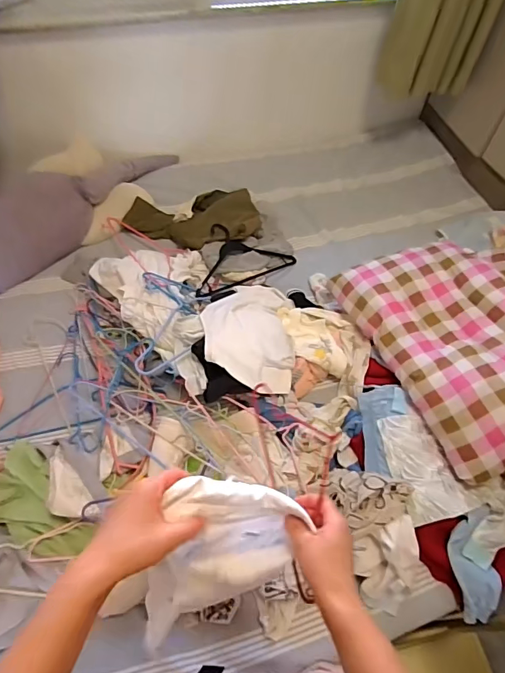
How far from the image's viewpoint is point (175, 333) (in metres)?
1.037

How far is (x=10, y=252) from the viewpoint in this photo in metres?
1.183

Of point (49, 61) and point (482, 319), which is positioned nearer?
point (482, 319)

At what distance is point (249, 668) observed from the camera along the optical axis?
75.7cm

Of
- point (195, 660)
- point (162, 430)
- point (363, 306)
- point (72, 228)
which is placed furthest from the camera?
point (72, 228)

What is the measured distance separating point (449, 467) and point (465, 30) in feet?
3.951

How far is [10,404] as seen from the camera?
1.103 m

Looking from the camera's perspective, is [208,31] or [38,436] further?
[208,31]

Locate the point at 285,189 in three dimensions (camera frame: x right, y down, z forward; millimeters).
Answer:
(107, -475, 1434)

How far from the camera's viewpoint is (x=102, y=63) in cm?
121.5

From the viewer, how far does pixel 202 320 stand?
103.3cm

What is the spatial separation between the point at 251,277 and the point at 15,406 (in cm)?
69.3

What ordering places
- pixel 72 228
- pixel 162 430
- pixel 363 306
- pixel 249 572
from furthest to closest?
pixel 72 228
pixel 363 306
pixel 162 430
pixel 249 572

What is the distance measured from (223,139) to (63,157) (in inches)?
21.55

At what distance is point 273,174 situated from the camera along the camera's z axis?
1455mm

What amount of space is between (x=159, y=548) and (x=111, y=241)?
107.0cm

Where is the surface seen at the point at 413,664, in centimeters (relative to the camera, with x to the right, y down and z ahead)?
(42.6, 86.7, 117.1)

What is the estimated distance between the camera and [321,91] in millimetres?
1492

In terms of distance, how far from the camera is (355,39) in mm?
1387

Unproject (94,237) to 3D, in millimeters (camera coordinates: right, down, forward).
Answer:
(-454, -286, 1275)

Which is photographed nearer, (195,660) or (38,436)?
(195,660)

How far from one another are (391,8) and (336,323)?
979 millimetres

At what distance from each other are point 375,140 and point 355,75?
0.233 meters
